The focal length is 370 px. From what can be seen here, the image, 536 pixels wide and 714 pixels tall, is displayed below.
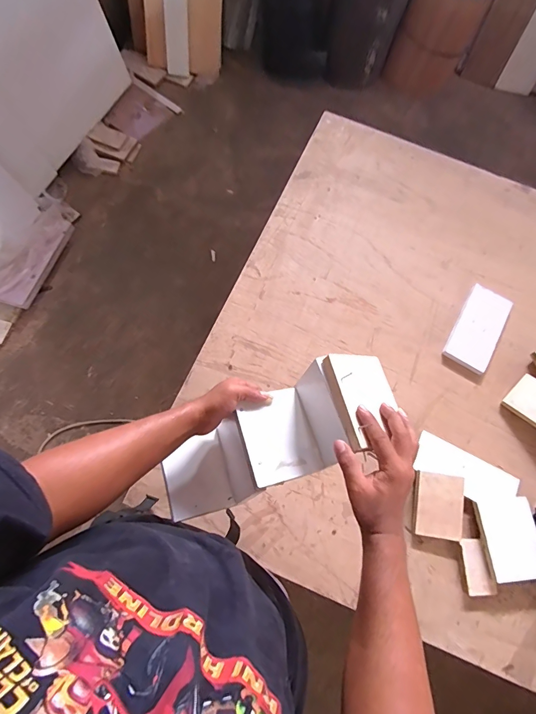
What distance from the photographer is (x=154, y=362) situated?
5.108 ft

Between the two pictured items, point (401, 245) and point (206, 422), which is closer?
point (206, 422)

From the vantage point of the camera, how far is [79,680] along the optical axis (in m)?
0.23

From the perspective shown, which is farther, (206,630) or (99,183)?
(99,183)

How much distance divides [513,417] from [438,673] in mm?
966

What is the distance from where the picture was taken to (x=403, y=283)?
0.94 meters

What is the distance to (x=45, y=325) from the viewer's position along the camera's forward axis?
4.831 feet

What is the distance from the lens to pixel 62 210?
1.56m

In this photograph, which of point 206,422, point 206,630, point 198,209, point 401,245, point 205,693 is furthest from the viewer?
point 198,209

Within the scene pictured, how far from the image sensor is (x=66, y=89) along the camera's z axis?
1.55m

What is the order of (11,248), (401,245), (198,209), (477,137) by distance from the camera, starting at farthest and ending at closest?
(477,137), (198,209), (11,248), (401,245)

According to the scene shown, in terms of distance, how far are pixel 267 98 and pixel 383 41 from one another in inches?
23.60

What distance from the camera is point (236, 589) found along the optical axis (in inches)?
15.89

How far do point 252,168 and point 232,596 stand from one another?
74.65 inches

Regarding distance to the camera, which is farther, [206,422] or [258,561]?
[258,561]

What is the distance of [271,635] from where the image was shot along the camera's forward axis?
0.39 metres

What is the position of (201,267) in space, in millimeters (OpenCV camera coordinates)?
(-296, -398, 1656)

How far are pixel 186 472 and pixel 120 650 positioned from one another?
337mm

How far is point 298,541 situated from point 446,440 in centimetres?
37.7

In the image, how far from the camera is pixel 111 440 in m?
0.47

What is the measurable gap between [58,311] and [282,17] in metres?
1.71

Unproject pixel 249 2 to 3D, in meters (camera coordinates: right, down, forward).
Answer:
(-0.087, -1.689, 1.770)

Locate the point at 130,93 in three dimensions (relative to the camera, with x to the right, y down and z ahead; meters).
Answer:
(-0.641, -1.234, 1.741)
